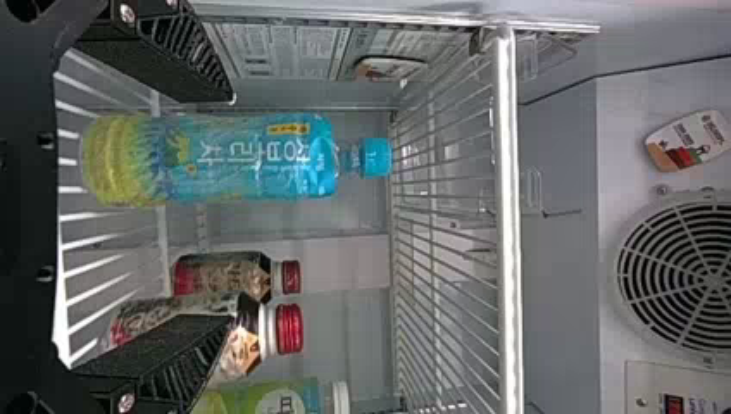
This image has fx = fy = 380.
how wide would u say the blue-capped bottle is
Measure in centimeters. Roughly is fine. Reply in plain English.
That'd be about 6 cm.

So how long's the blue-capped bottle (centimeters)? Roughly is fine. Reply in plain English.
It's 20 cm long.

